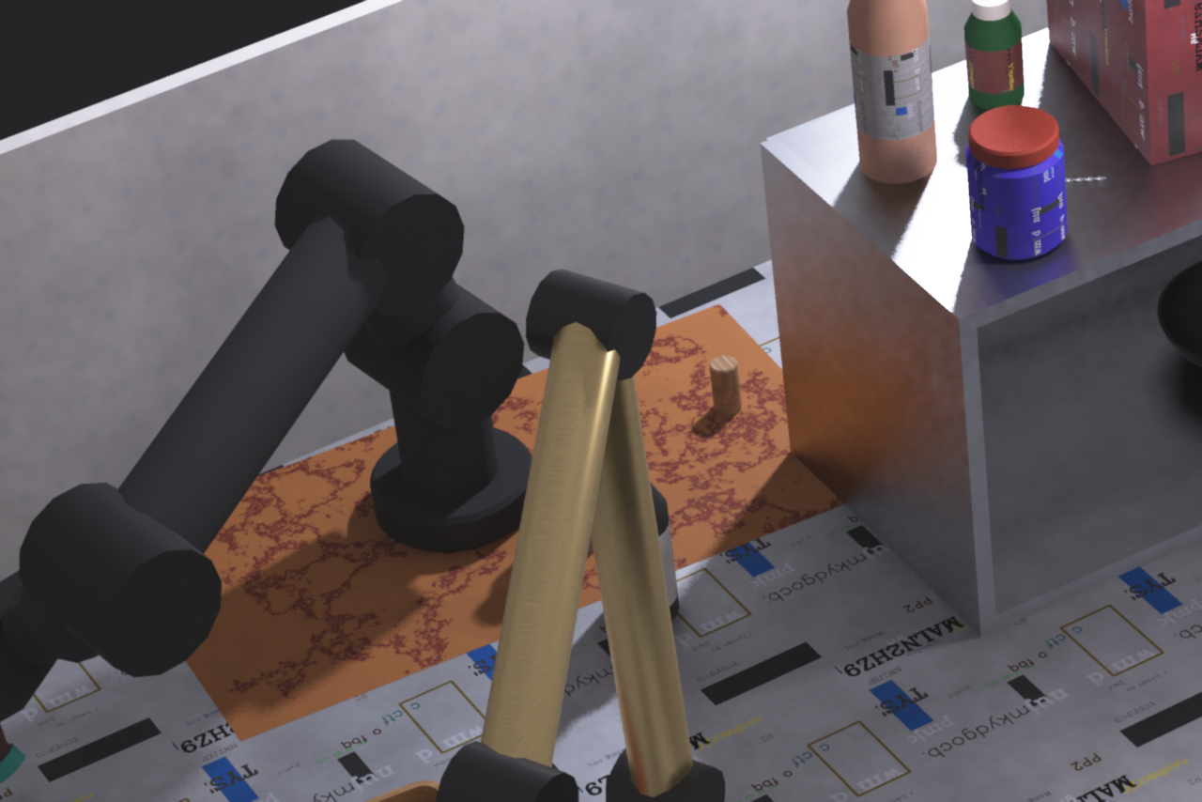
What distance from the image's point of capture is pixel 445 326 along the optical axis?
3.516m

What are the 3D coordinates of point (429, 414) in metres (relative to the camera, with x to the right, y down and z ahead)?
(-0.134, 0.011, 3.537)

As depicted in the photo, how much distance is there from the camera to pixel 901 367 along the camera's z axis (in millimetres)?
3424

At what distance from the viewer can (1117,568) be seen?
3515 millimetres

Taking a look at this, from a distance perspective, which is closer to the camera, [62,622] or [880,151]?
[62,622]

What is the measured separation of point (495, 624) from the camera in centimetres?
355.0

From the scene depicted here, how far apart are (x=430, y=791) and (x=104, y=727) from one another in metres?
0.290

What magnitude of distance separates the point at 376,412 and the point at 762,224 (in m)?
0.425

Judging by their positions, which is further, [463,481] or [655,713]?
[463,481]

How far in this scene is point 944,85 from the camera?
355.1 cm

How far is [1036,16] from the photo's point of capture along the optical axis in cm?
438.4

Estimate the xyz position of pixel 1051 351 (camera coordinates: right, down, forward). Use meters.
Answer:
(0.372, -0.041, 3.739)

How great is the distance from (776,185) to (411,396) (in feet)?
1.079

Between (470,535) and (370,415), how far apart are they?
60.6cm

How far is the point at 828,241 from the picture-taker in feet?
11.357

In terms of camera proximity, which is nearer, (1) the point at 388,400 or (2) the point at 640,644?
(2) the point at 640,644

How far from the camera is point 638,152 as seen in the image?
421.4cm
